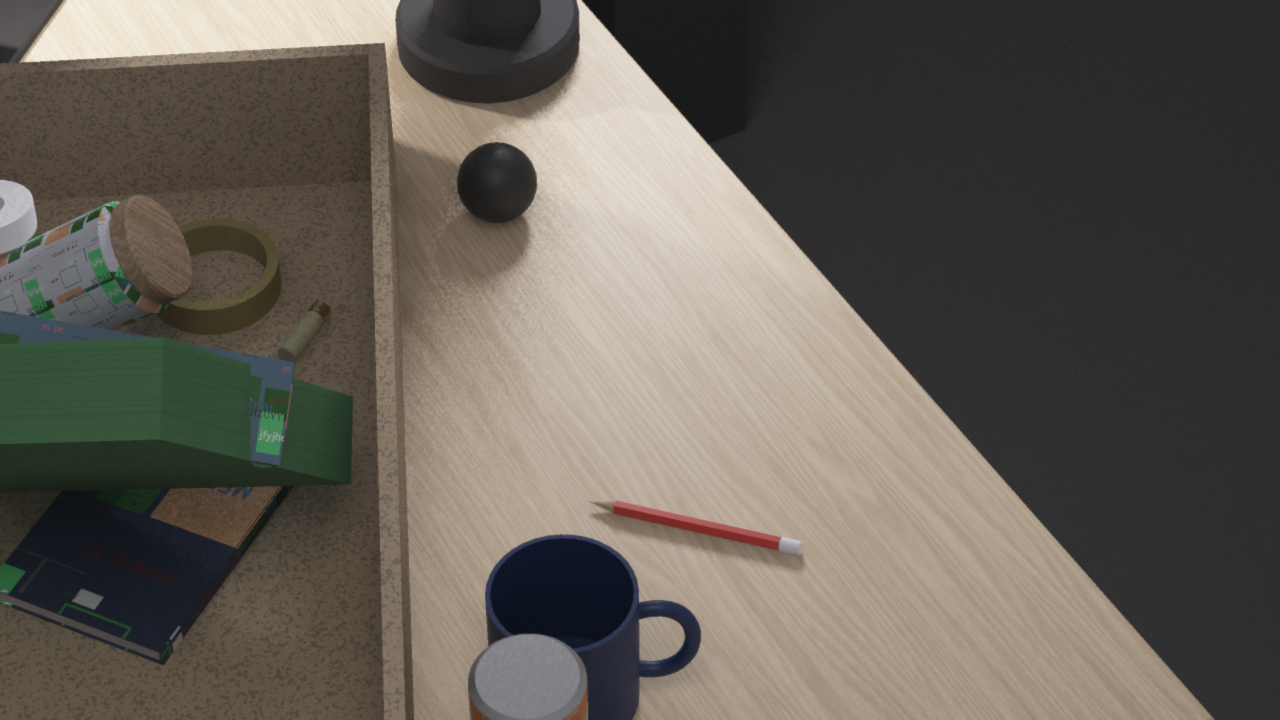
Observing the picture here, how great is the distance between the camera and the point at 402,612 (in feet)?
5.14

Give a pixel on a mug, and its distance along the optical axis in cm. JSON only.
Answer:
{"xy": [584, 611], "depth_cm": 167.7}

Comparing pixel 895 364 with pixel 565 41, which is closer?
pixel 895 364

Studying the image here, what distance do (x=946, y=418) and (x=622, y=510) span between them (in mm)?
231

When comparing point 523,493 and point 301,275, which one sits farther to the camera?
point 301,275

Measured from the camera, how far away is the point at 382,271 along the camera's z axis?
175.5cm

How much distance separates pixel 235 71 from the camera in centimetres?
190.6

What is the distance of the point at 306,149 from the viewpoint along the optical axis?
1.96m

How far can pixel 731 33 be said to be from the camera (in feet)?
10.24

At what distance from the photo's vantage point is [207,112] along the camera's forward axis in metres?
1.93

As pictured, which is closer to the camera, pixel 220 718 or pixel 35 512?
pixel 220 718

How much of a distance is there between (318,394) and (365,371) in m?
0.19

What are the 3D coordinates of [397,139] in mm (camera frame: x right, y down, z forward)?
(-177, -161, 2024)

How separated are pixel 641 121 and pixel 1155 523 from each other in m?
1.00

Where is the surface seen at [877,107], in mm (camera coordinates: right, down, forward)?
(281, -298, 3268)

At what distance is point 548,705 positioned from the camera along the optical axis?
4.966ft

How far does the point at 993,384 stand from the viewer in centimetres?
295.3

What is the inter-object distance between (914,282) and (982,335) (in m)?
0.11
